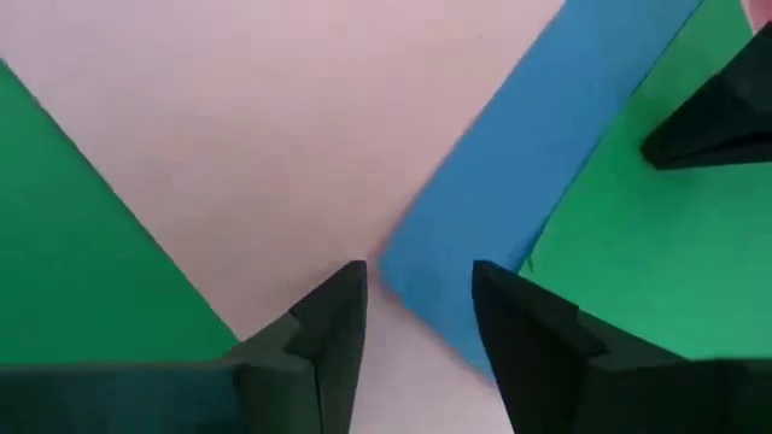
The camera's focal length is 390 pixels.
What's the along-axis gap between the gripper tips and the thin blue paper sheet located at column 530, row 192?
1.6 in
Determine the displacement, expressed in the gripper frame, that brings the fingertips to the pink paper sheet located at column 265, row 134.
left: 1.6 in / up: 1.6 in / forward: 0.3 in
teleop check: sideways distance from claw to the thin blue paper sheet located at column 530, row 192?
right: 1.7 in
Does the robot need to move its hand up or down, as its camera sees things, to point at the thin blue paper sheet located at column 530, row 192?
up
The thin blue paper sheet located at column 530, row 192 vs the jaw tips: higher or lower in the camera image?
higher
